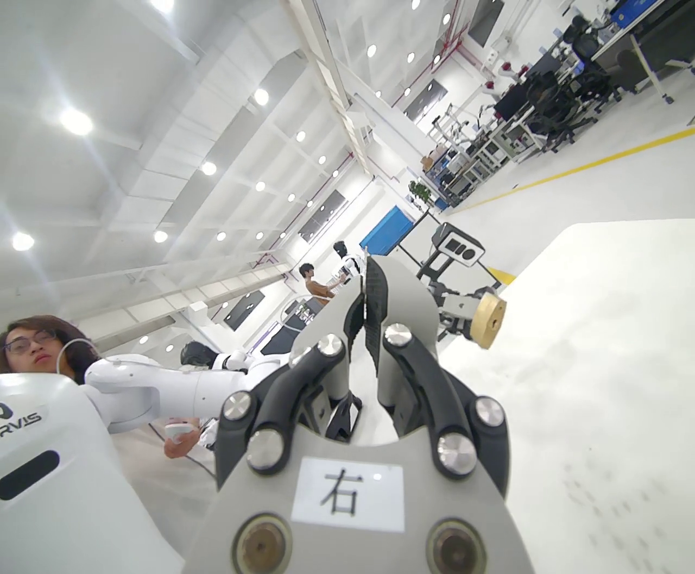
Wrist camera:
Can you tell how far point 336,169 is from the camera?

Approximately 6.81 m.

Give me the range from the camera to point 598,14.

2.52 m.

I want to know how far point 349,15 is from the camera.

It's roughly 3.61 m from the lens.

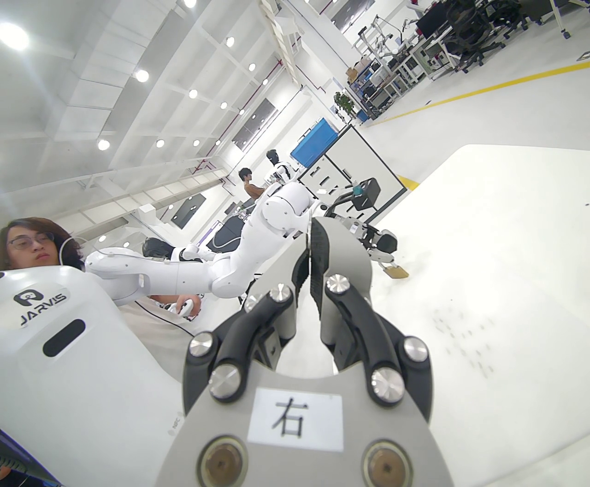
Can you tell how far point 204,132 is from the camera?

Approximately 5.96 m.

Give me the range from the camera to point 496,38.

3.08 m.

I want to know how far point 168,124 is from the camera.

It's roughly 4.60 m from the lens.

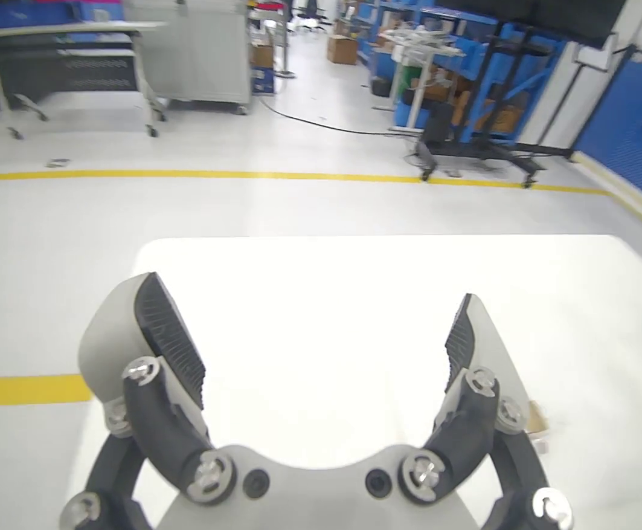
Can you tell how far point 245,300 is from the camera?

Approximately 0.38 m.

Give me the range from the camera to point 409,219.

1.91 m.

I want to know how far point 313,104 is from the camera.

It's roughly 3.38 m from the lens.

